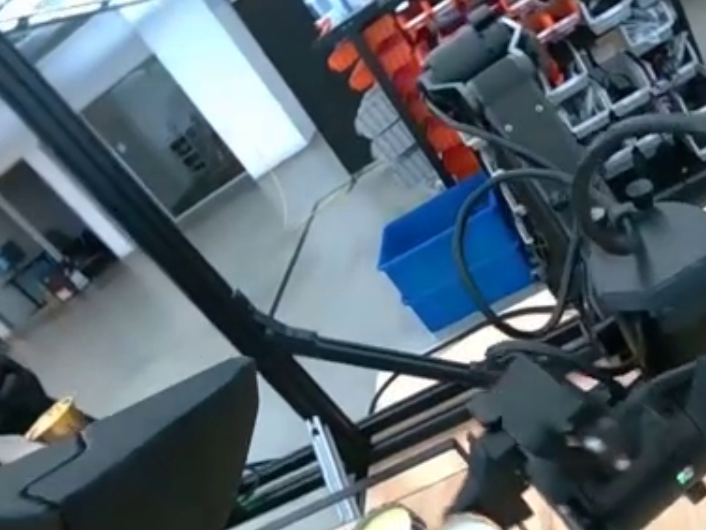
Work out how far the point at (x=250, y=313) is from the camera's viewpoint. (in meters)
0.70
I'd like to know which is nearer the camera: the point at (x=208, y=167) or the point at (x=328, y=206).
point at (x=328, y=206)
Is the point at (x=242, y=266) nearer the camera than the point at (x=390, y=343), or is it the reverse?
point at (x=390, y=343)
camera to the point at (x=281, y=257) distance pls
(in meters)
4.48
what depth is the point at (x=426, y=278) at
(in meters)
2.41
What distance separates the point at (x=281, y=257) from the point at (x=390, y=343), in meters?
2.04
